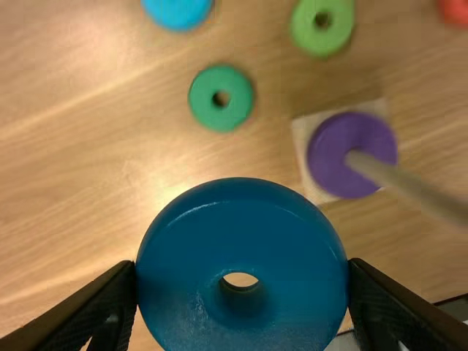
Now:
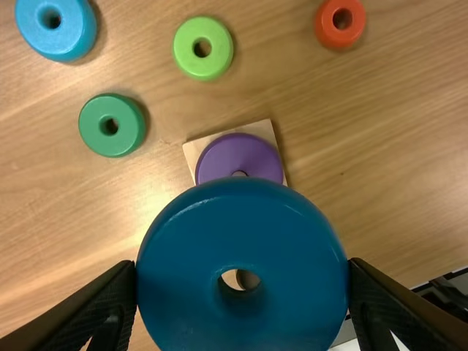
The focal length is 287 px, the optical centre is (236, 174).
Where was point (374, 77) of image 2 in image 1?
out of view
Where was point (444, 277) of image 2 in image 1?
out of view
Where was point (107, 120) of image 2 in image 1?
[217, 93]
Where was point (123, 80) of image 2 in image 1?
[235, 53]
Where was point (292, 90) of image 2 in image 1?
[406, 69]
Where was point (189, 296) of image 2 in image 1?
moved
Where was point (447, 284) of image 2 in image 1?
out of view
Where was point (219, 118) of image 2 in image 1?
[328, 95]
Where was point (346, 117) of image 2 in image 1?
[459, 100]
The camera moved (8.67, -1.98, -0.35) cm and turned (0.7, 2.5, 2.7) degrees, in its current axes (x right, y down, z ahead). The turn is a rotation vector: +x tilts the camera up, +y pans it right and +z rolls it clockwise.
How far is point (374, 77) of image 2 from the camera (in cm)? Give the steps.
Same point in image 1: out of view, so can't triangulate
Estimated depth ≈ 27.1 cm
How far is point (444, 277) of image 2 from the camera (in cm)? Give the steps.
Same point in image 1: out of view, so can't triangulate
Estimated depth ≈ 32.3 cm
